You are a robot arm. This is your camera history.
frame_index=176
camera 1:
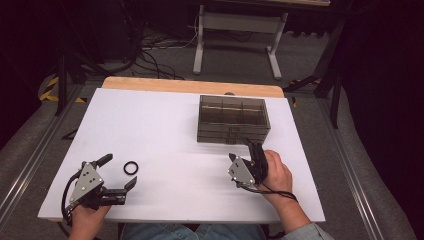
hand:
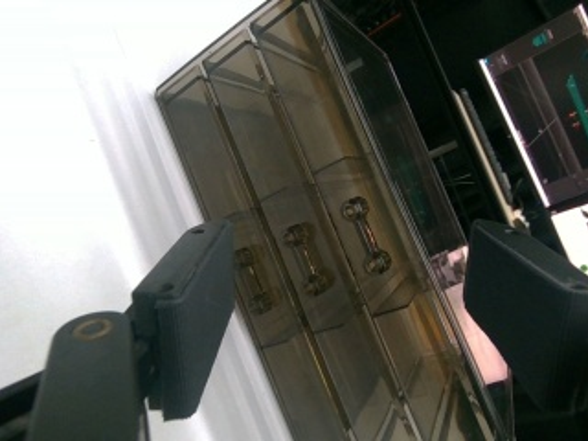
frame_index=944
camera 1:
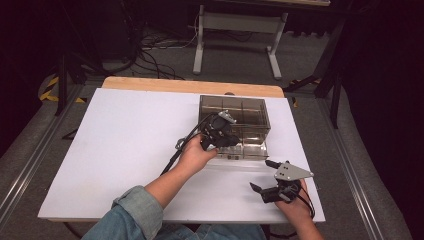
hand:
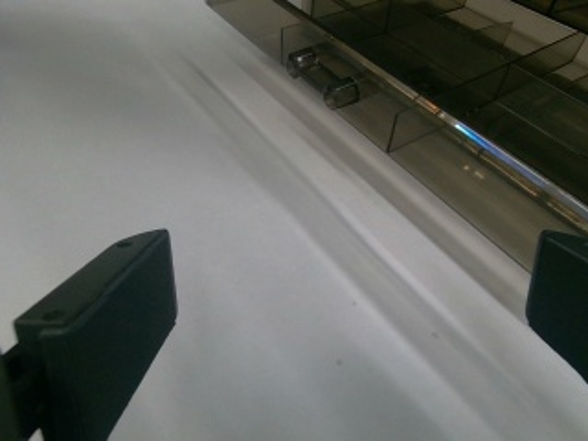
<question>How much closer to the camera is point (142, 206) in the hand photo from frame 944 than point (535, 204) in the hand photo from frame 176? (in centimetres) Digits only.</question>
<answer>128.4</answer>
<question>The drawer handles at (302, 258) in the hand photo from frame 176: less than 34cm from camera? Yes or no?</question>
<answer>Yes</answer>
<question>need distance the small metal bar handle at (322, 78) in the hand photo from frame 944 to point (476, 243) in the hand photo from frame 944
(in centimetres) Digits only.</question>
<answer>9.2</answer>
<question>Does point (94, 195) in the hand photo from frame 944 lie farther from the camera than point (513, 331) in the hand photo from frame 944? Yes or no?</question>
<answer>Yes</answer>
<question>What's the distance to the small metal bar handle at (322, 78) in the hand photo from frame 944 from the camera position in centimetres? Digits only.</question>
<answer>15.2</answer>
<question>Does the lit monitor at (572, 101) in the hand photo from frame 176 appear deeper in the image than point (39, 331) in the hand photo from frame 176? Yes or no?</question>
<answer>Yes</answer>
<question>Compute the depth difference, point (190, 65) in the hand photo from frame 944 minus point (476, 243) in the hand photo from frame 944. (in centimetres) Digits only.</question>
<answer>7.5</answer>
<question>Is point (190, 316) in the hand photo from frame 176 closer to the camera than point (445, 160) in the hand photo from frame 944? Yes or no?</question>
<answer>Yes</answer>
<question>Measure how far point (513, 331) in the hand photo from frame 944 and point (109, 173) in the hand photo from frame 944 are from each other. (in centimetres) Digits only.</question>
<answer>17.1</answer>
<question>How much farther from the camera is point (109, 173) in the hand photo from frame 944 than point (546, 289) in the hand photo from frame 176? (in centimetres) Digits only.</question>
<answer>10.3</answer>
